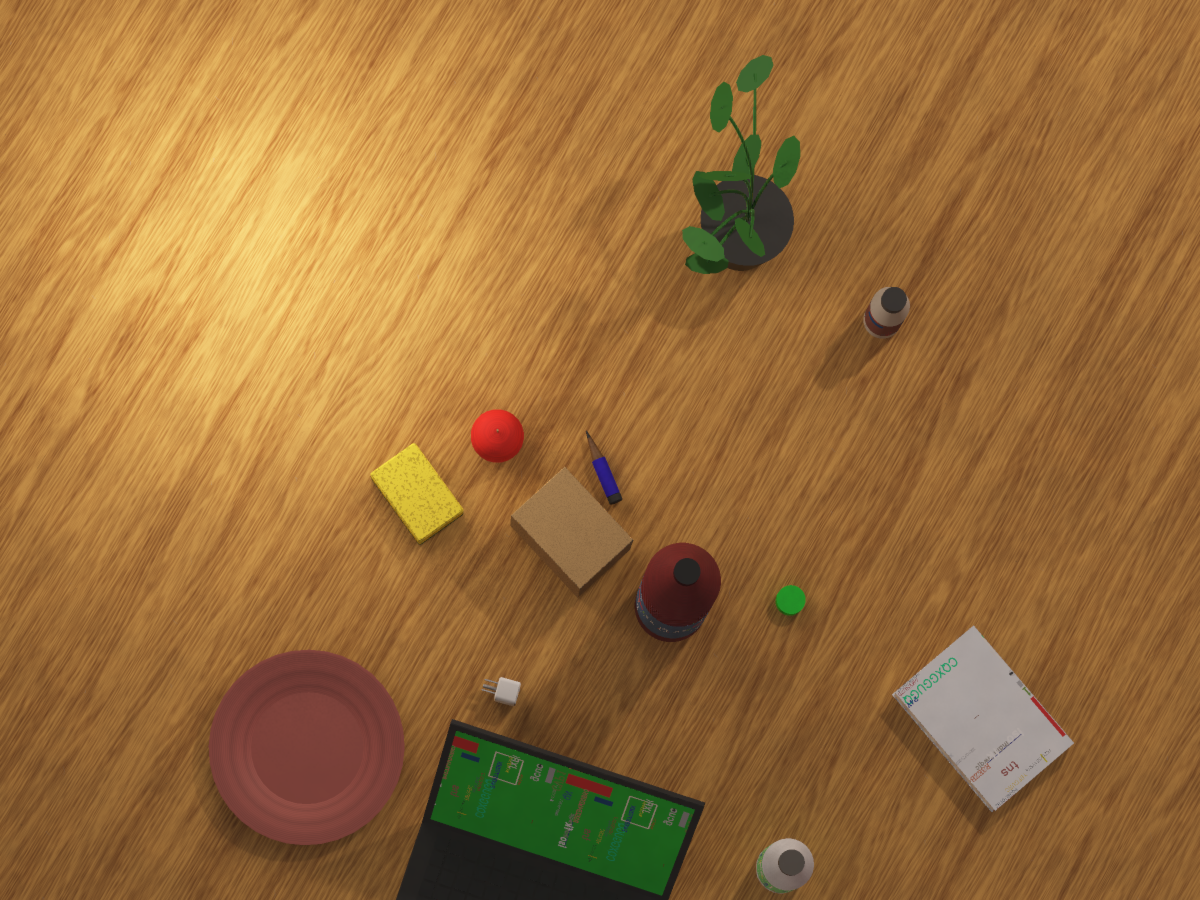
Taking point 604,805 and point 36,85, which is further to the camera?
point 36,85

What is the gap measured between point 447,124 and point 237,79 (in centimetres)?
26.7

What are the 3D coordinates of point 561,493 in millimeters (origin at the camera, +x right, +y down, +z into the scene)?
(-46, 52, 4008)

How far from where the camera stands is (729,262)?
4053 millimetres

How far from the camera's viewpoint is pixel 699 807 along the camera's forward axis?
3868 mm

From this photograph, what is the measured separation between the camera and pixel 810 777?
4044 millimetres

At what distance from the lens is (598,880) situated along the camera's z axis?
4.001 metres

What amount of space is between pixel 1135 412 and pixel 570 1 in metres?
0.870

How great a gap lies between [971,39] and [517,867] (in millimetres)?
1180

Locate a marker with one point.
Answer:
(604, 473)

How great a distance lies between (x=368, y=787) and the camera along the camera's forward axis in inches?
157.87

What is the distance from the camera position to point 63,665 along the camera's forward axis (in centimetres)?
403.2

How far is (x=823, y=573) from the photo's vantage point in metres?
4.087

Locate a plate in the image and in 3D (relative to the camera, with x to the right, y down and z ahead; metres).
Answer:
(306, 747), at (-0.352, 0.357, 4.022)

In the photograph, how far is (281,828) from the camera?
3993mm

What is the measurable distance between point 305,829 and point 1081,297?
1.157 metres

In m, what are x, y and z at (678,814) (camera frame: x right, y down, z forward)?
(0.091, 0.422, 3.885)
